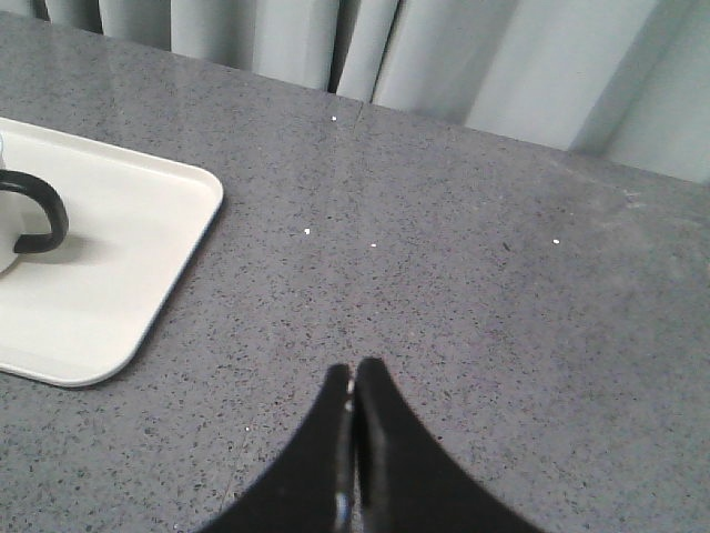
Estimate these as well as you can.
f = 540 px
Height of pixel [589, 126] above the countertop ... 1.3 inches
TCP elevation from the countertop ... 8.6 inches
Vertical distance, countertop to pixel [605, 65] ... 4.1 inches
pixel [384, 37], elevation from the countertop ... 2.9 inches
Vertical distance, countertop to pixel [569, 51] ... 4.1 inches
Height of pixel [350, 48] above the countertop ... 2.1 inches
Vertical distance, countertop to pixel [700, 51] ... 5.2 inches
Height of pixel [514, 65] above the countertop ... 2.7 inches
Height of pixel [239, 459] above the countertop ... 0.0 inches
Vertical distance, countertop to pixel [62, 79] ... 0.0 inches
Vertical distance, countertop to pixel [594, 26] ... 5.3 inches
